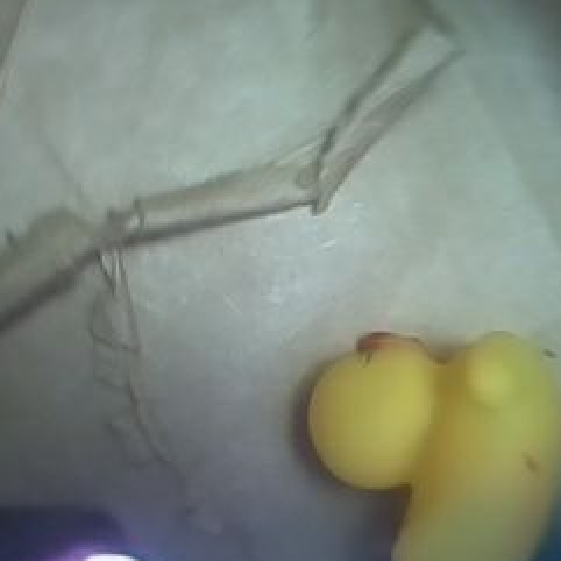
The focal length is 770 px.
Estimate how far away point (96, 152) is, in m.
0.097
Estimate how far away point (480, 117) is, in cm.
10.8
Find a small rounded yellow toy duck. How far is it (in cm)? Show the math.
Position in the image: (466, 431)
Endpoints: (329, 469), (559, 469)
Apparent size = 559 - 329 = 230 px
Real size ~ 2.8 cm
Distance = focal length * real size / apparent size = 770 * 2.8 / 230 = 9.4 cm
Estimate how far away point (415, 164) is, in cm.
10.6
